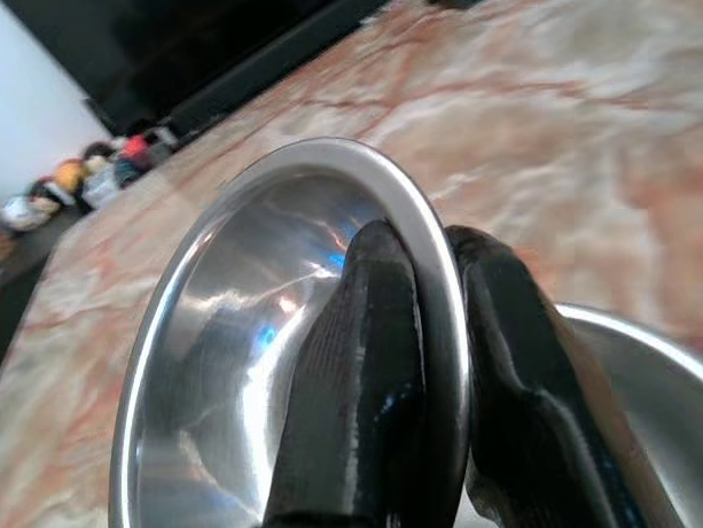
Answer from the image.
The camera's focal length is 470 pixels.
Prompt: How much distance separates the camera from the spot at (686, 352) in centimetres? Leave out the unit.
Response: 17.2

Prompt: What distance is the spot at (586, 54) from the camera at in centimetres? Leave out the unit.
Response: 41.7

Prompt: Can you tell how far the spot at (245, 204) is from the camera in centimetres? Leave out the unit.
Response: 14.5

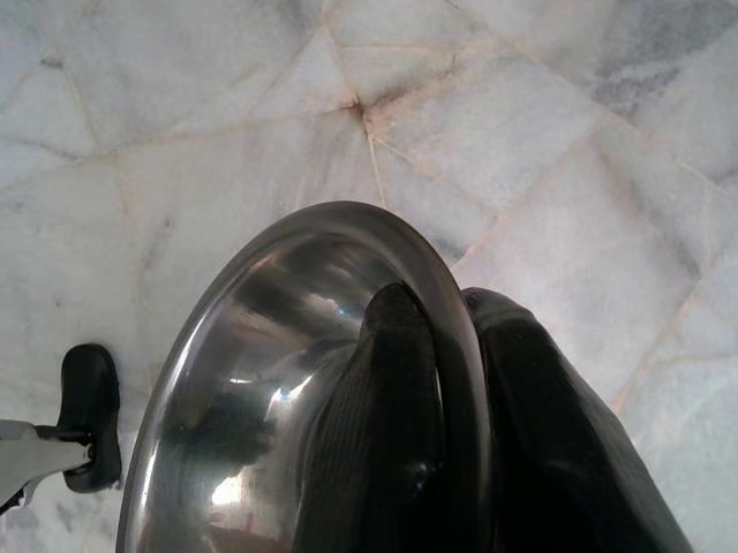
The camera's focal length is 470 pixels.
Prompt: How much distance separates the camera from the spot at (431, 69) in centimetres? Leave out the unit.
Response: 69.5

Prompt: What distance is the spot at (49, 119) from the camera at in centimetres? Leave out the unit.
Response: 70.3

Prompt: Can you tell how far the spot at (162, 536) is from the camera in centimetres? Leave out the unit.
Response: 14.5

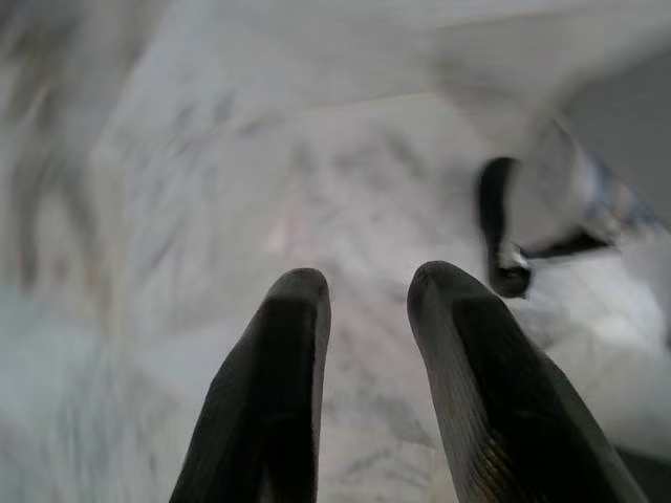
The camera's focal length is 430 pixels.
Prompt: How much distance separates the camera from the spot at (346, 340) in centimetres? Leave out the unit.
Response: 72.1

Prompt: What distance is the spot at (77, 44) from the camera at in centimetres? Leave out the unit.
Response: 82.3

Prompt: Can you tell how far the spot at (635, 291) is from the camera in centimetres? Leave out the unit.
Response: 59.4

